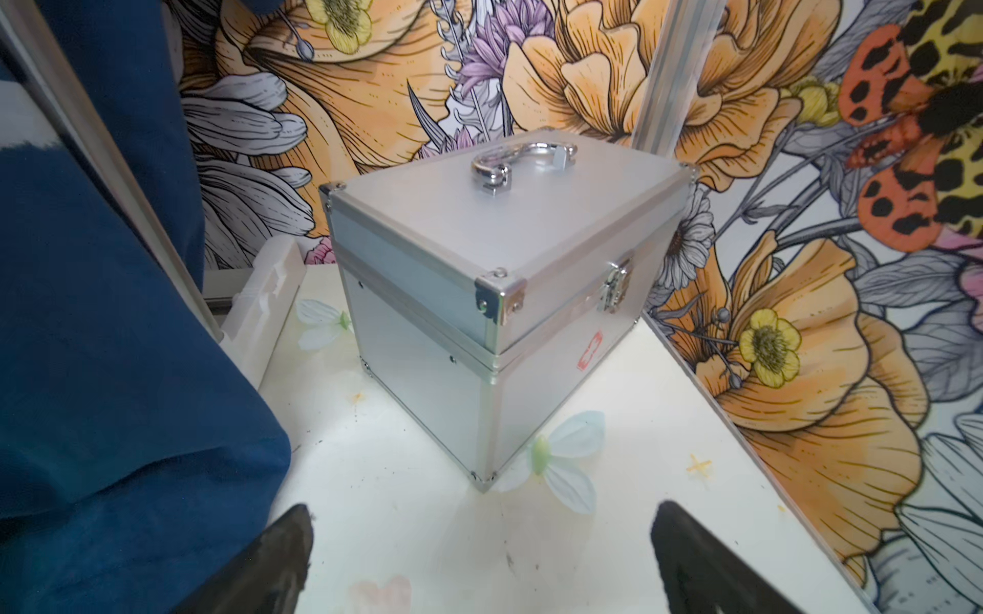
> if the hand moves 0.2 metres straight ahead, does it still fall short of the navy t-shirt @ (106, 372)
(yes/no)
no
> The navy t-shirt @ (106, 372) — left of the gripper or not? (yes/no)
yes
